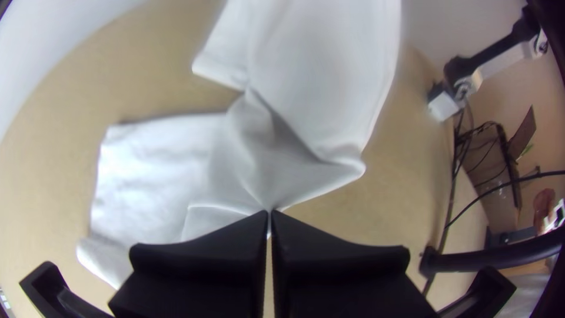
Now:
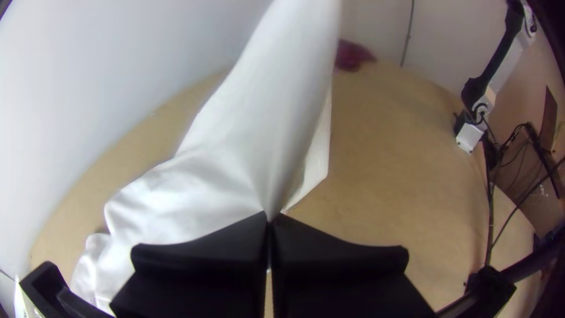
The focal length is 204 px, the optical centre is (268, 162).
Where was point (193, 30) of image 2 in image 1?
out of view
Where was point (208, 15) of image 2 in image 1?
out of view
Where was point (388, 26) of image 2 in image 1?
out of view
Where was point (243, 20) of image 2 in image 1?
out of view
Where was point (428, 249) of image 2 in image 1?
[388, 208]
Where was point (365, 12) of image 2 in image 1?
out of view
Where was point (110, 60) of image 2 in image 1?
out of view
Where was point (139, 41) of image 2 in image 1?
out of view
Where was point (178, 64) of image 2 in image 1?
out of view
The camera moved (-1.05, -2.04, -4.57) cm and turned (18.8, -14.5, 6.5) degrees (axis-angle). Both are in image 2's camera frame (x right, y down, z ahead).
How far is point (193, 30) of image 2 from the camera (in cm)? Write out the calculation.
Match in image 1: out of view, so can't triangulate
Depth: about 51.0 cm
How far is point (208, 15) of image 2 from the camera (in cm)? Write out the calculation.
Match in image 1: out of view, so can't triangulate
Depth: about 51.4 cm
